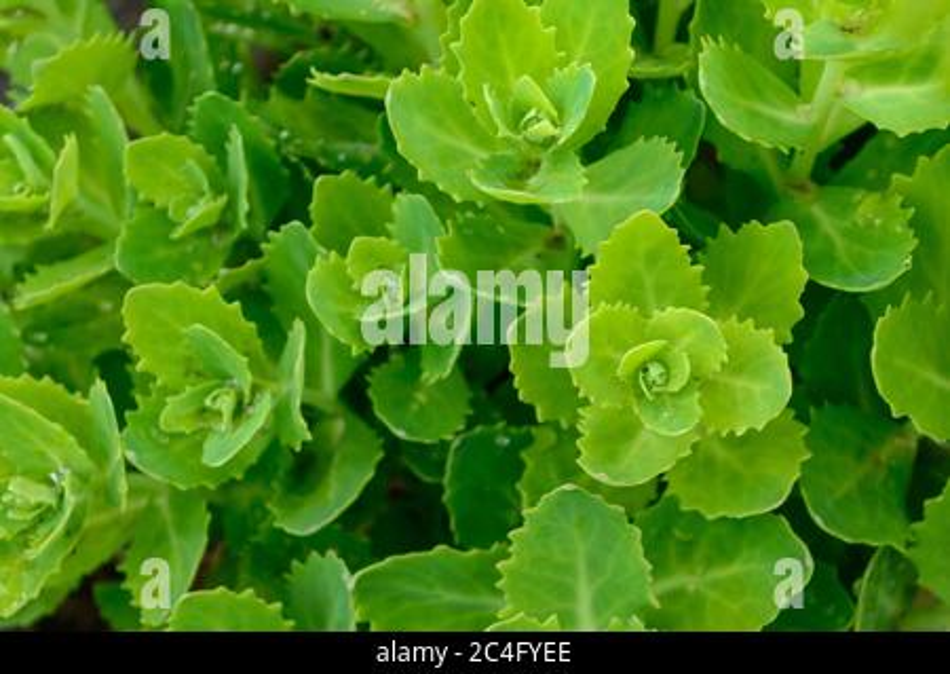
Tell me how far into the scene the spot at pixel (549, 516) sits, measured from the camera. Report lengths in millimeters.
Answer: 708 mm
depth from camera for the plant stem at (820, 119)
Report lengths in millimeters.
Answer: 724 mm
Am I right that the spot at pixel (484, 358) is closer to the camera than the leaf rosette at (676, 349), or not?
Answer: no
Measure how far the green leaf at (716, 569) and the leaf rosette at (676, 349) are from each other. Report lengths in millimeters.
Answer: 92 mm
